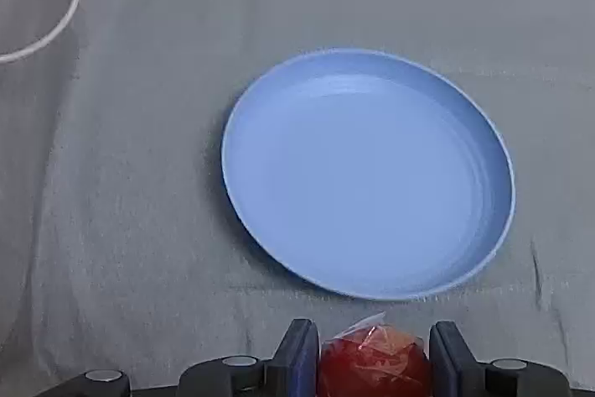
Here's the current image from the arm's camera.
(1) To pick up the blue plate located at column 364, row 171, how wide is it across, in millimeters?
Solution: 199
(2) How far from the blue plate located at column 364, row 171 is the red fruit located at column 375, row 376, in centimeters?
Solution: 29.7
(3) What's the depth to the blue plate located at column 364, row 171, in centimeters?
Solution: 42.9
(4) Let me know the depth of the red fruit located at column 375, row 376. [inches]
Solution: 5.4
